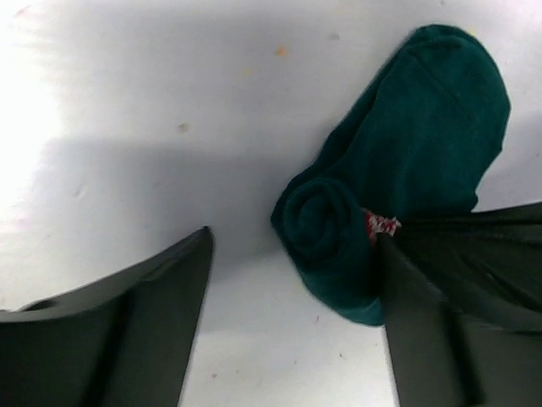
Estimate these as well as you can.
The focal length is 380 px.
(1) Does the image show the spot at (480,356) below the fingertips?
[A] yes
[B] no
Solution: [A] yes
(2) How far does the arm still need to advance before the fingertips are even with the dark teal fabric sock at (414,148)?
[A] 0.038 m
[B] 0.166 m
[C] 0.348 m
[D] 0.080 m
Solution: [A] 0.038 m
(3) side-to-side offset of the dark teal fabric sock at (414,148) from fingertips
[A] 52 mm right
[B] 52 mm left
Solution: [A] 52 mm right
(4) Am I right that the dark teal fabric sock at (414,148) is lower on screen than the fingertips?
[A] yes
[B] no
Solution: [B] no
